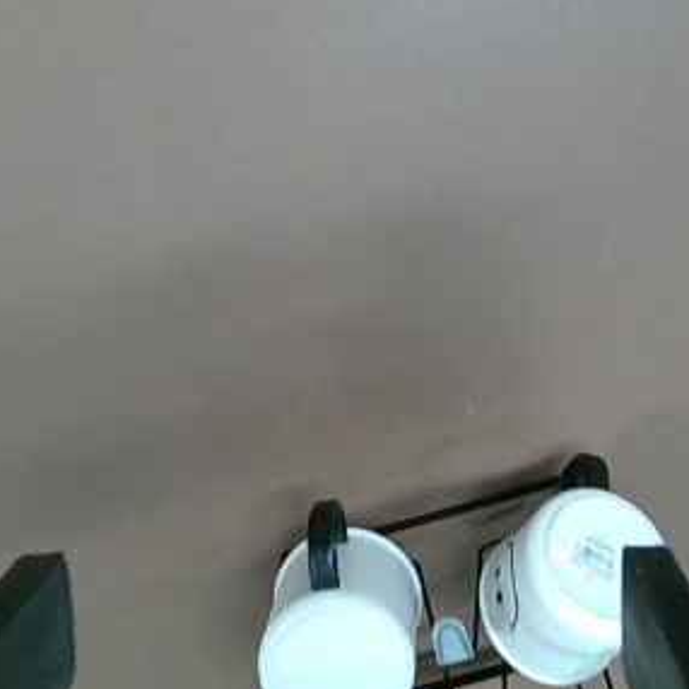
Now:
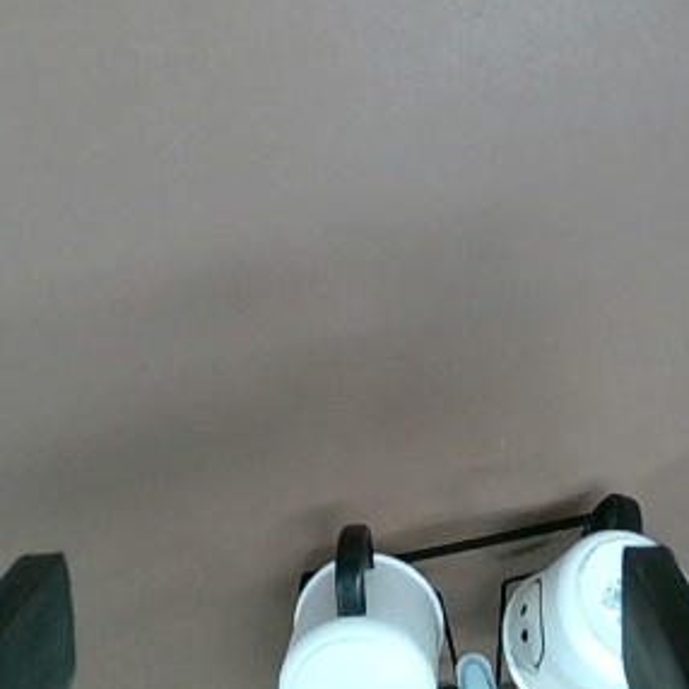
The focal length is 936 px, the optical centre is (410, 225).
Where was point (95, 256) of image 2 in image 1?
[52, 252]
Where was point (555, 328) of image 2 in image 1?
[515, 295]
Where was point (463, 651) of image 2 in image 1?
[439, 617]
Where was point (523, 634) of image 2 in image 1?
[498, 597]
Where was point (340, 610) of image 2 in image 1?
[314, 584]
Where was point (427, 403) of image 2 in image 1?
[393, 377]
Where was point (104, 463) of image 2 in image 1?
[77, 457]
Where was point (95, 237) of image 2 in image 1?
[51, 232]
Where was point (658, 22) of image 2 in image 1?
out of view
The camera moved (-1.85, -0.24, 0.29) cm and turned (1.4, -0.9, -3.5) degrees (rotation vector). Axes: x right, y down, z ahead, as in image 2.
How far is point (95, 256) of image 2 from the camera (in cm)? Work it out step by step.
In image 1: (52, 252)
Lens distortion: small
Corrected for the turn = (52, 252) rotated by (-1.4, 0.9, 3.5) degrees = (67, 253)
Disparity in x = 67 - 95 = -28 px
Pixels from centre = 67 - 410 = -343 px
Depth = (focal length * move right - pixels from centre * move ahead) / disparity = (936 * (-1.85) - (-343) * 0.29) / (-28) = (-1731.6 - (-99.47)) / (-28) = -1632.13 / (-28) = 58.3 cm
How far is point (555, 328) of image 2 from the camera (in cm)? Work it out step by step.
In image 1: (515, 295)
Lens distortion: small
Corrected for the turn = (515, 295) rotated by (-1.4, 0.9, 3.5) degrees = (525, 325)
Disparity in x = 525 - 555 = -30 px
Pixels from centre = 525 - 410 = 115 px
Depth = (focal length * move right - pixels from centre * move ahead) / disparity = (936 * (-1.85) - 115 * 0.29) / (-30) = (-1731.6 - 33.35) / (-30) = -1764.95 / (-30) = 58.8 cm
